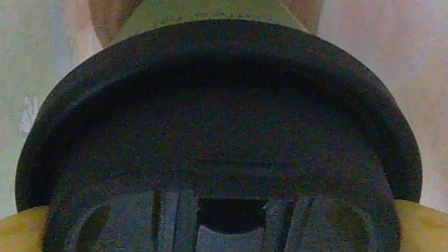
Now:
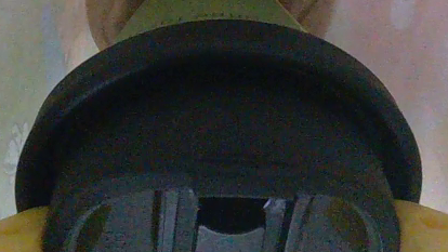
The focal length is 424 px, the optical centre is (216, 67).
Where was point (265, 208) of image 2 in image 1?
moved
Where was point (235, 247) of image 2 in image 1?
moved
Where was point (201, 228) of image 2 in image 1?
moved
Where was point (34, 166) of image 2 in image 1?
on the gripper
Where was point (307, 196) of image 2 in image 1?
on the gripper
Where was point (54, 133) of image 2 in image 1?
on the gripper
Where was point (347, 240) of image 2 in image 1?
on the gripper
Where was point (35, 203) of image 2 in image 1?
on the gripper
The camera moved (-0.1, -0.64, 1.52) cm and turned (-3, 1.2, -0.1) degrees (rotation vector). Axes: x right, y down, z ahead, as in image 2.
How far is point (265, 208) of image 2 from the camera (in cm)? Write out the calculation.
In image 1: it moved, so can't triangulate
Depth: about 8.0 cm
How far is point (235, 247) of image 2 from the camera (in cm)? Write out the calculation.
In image 1: it moved, so can't triangulate
Depth: about 8.1 cm
